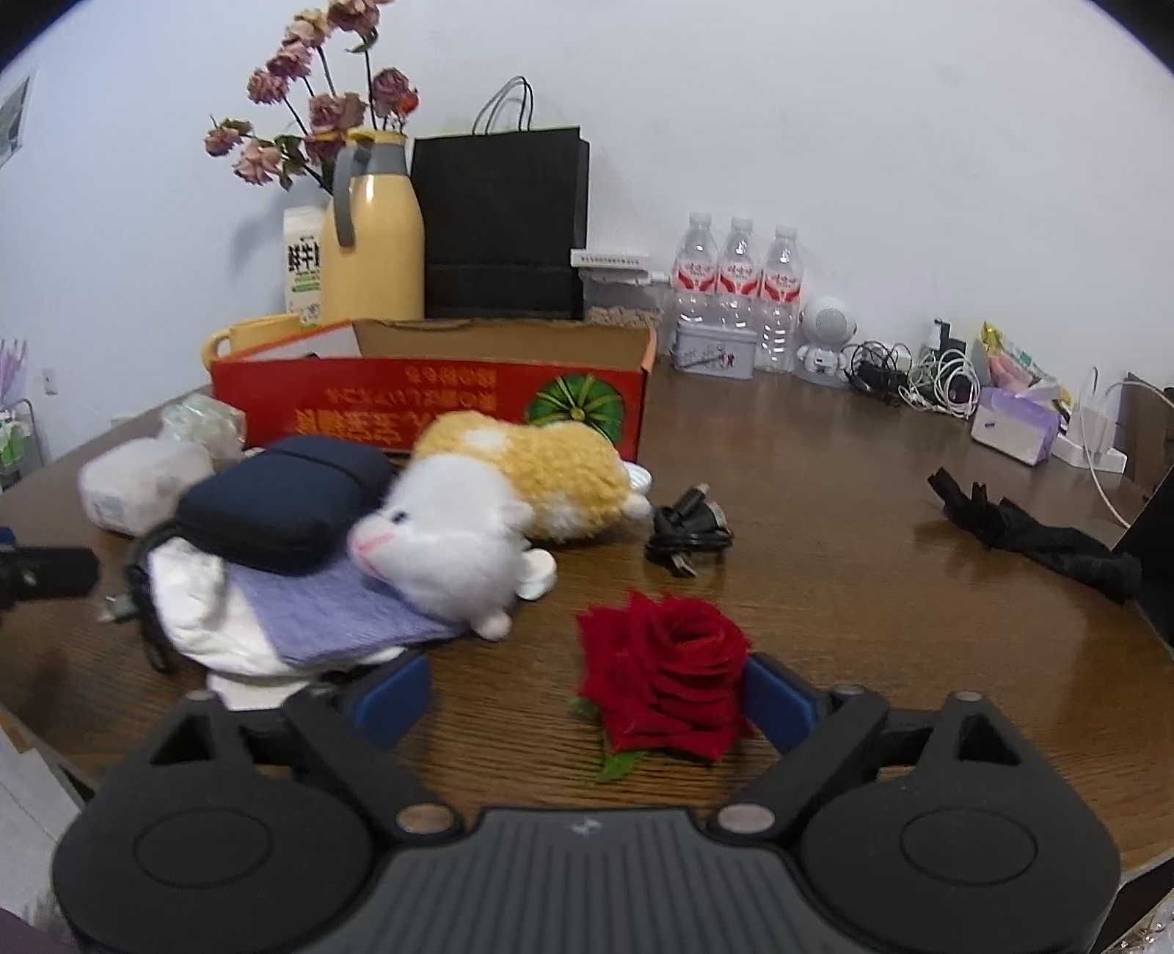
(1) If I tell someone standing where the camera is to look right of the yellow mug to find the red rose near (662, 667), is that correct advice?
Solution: yes
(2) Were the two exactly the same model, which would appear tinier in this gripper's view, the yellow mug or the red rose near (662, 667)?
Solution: the yellow mug
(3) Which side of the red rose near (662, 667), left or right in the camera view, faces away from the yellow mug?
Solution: right
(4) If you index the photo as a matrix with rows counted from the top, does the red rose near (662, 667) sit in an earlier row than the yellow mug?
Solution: no
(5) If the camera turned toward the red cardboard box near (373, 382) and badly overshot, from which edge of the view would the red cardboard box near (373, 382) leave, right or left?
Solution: right
